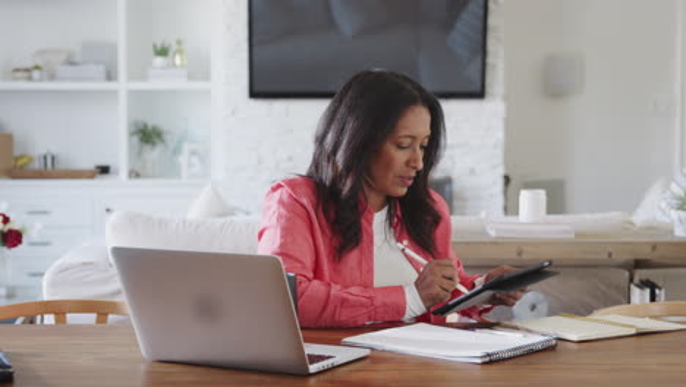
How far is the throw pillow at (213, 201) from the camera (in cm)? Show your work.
Edges: (187, 211), (234, 211)
Physical size: about 21.4 cm
Size in the image = 234 - 187 = 47 px
Focal length: about 980 px
Depth = focal length * physical size / size in the image = 980 * 21.4 / 47 = 446.2 cm
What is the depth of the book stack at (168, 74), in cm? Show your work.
Edges: (147, 73), (188, 73)
Physical size: about 24.4 cm
Size in the image = 188 - 147 = 41 px
Depth = focal length * physical size / size in the image = 980 * 24.4 / 41 = 583.2 cm
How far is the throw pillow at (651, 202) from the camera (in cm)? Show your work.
Edges: (657, 179), (657, 226)
Physical size: about 19.6 cm
Size in the image = 226 - 179 = 47 px
Depth = focal length * physical size / size in the image = 980 * 19.6 / 47 = 408.7 cm
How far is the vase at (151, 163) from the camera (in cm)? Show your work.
Edges: (149, 145), (149, 177)
Physical size: about 19.9 cm
Size in the image = 177 - 145 = 32 px
Depth = focal length * physical size / size in the image = 980 * 19.9 / 32 = 609.4 cm
